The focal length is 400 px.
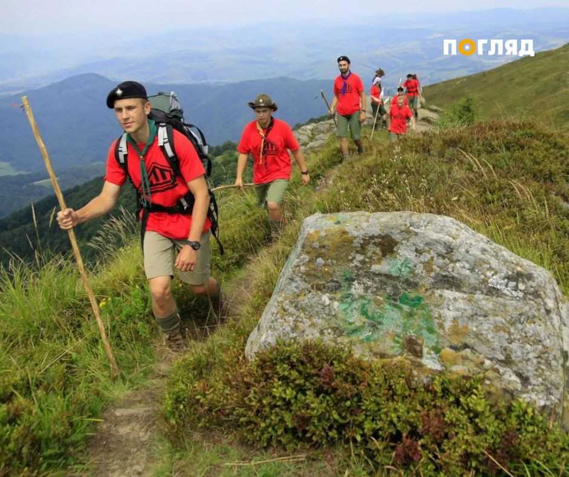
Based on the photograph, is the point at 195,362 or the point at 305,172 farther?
the point at 305,172

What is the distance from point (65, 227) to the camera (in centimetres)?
349

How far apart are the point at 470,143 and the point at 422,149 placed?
0.84 meters

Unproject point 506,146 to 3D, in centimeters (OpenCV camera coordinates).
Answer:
(387, -161, 702)

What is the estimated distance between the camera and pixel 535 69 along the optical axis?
2613 inches

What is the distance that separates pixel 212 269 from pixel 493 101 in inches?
2688

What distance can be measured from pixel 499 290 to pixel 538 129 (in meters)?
5.70

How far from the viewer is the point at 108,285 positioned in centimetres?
541

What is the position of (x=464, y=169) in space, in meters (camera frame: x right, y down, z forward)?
(2.95, -1.12, 6.58)

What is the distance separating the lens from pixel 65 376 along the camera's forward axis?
373cm

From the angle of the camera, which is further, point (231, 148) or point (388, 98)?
point (231, 148)

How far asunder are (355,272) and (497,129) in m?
5.98

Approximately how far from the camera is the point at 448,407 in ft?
8.14

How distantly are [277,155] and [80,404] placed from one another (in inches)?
201

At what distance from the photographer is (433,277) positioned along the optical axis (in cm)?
319

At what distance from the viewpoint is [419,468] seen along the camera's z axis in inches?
91.9

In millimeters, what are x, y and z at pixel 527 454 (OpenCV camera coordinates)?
(1340, 1190, 2217)

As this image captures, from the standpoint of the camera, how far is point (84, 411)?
3203mm

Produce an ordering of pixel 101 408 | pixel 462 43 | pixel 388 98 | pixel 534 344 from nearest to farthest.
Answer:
pixel 534 344 → pixel 101 408 → pixel 388 98 → pixel 462 43

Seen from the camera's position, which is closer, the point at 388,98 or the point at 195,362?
the point at 195,362

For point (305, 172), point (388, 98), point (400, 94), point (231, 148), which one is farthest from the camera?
point (231, 148)

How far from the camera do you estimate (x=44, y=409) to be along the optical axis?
302 cm

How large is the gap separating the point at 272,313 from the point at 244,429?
0.88 m
